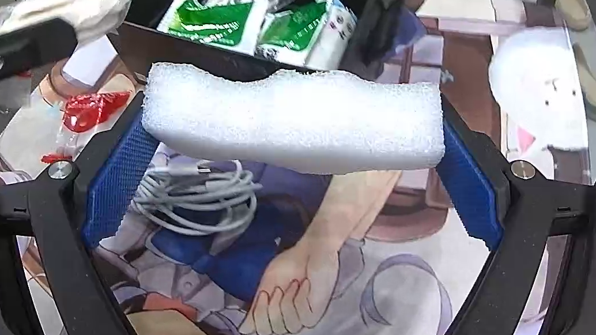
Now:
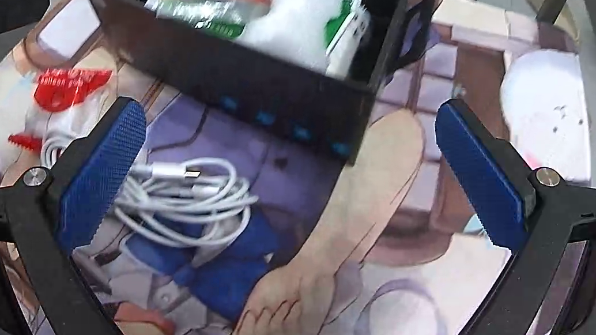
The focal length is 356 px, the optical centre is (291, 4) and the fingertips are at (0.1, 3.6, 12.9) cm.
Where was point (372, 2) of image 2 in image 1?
[353, 4]
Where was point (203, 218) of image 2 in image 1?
[213, 206]
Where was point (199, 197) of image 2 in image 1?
[211, 191]
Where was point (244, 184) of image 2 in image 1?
[248, 174]
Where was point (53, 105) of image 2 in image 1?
[80, 126]
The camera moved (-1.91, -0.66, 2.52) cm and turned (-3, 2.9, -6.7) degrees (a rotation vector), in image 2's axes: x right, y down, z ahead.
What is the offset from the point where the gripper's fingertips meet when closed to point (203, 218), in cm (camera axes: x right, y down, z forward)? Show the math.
In image 1: (213, 206)
Lens distortion: too large to triangulate
Depth ≈ 14.5 cm
Right of the camera ≈ -4.3 cm
Down from the camera ≈ 10.3 cm
Offset = (right, down, depth) − fingertips = (-4.3, 10.3, 14.5) − (0.1, 3.6, 12.9) = (-4.4, 6.7, 1.6) cm
Between the fingers? no
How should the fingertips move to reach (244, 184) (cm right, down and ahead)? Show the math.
In image 1: (248, 174)
Lens distortion: noticeable, but triangulation still works here
With the camera's turn undone = (248, 174) rotated by (3, -2.9, 6.7) degrees = (213, 146)
Shift in y = 146 − 184 = -38 px
Pixels from centre = 146 − 4 = 142 px
Depth = (focal length × move down − pixels from centre × move ahead) ÷ shift = (356 × (-0.66) − 142 × 2.52) ÷ (-38) = (-234.96 − 357.84) ÷ (-38) = -592.8 ÷ (-38) = 15.6 cm
Right of the camera ≈ -2.3 cm
Down from the camera ≈ 8.7 cm
Offset = (right, down, depth) − fingertips = (-2.3, 8.7, 15.6) − (0.1, 3.6, 12.9) = (-2.4, 5.1, 2.7) cm
Between the fingers? no
